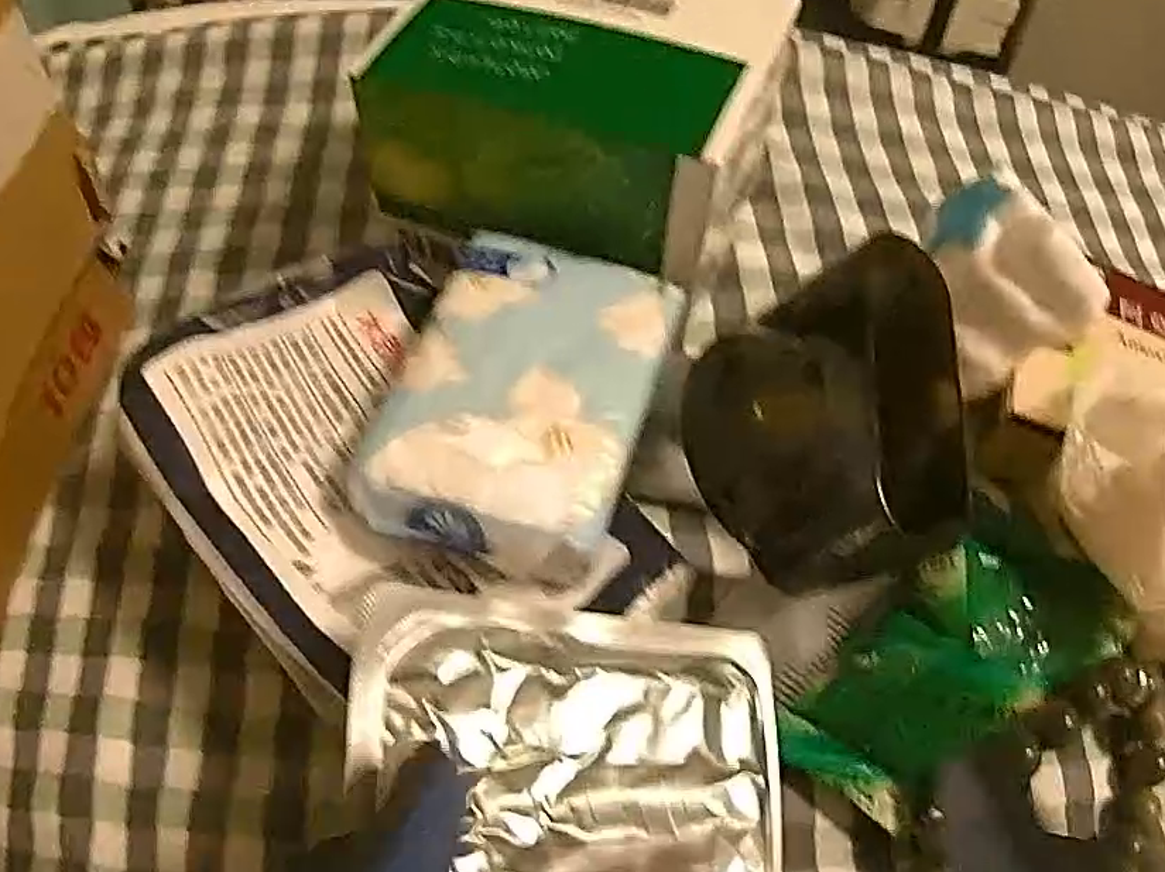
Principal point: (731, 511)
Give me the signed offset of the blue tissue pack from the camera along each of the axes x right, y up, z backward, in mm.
(-38, 20, -163)
